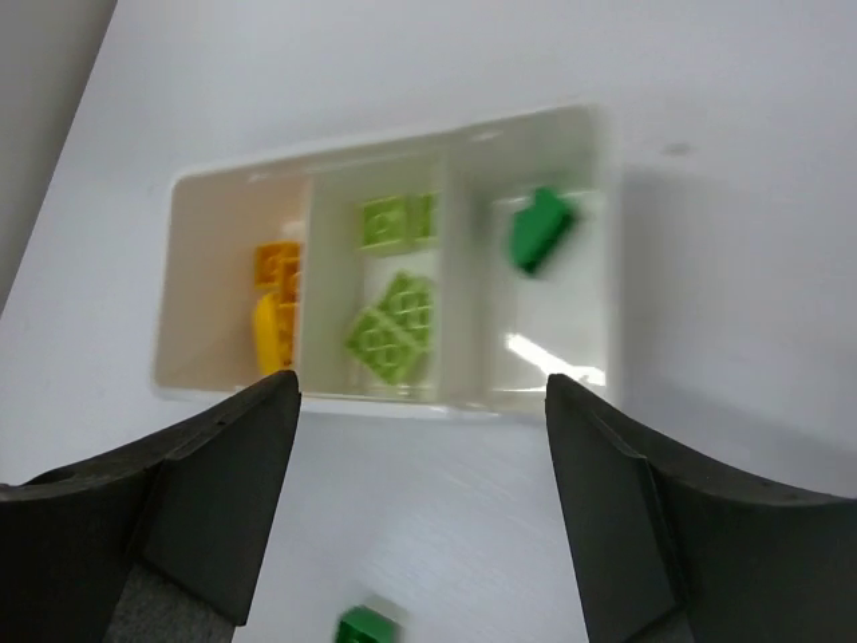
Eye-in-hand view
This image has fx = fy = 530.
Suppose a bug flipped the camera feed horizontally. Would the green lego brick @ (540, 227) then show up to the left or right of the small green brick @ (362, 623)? left
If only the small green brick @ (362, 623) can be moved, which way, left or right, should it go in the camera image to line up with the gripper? right
